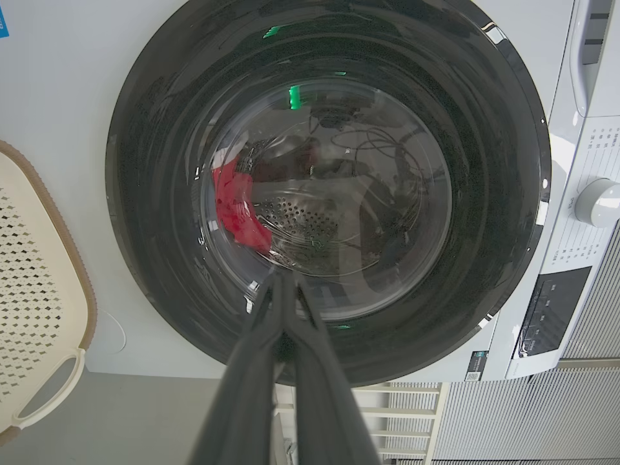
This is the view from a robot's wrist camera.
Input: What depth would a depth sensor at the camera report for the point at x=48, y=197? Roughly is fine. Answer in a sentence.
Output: The depth of the point at x=48, y=197 is 14 inches.
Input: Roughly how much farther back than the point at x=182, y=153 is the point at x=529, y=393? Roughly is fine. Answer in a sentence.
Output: Along the optical axis, the point at x=529, y=393 is offset behind the point at x=182, y=153 by 37 inches.
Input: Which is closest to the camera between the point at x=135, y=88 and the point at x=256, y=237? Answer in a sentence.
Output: The nearer to the camera, of the point at x=135, y=88 and the point at x=256, y=237, is the point at x=135, y=88.
